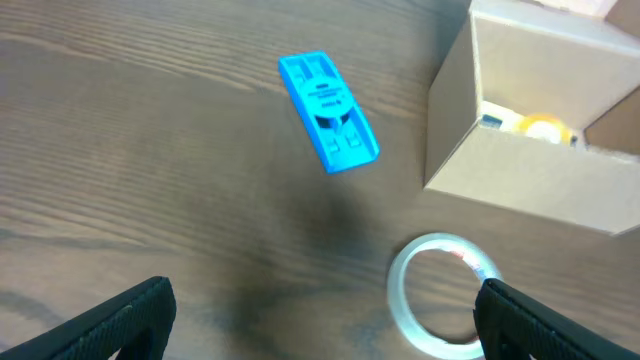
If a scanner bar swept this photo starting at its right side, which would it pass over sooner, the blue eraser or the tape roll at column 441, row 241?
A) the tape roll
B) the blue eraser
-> A) the tape roll
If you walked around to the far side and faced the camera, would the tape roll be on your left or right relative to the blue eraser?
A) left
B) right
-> A) left
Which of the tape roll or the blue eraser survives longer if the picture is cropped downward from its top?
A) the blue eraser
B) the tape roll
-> B) the tape roll
